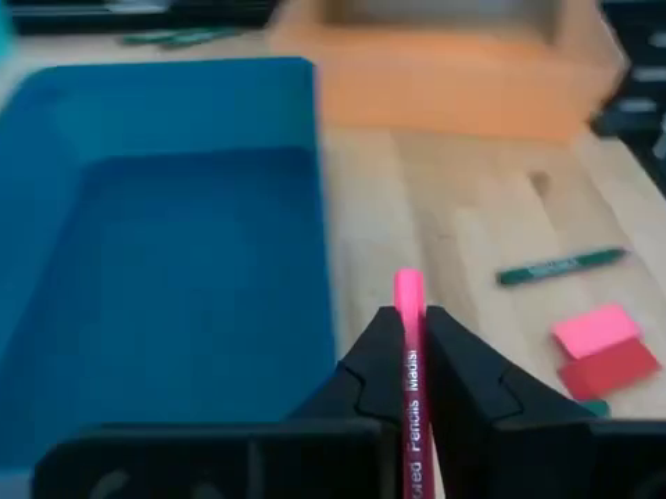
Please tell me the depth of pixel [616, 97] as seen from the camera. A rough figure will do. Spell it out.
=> Thirty-six centimetres.
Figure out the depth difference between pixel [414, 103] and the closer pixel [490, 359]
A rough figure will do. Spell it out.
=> Twenty-seven centimetres.
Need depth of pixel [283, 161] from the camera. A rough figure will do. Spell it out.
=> Thirty-four centimetres.
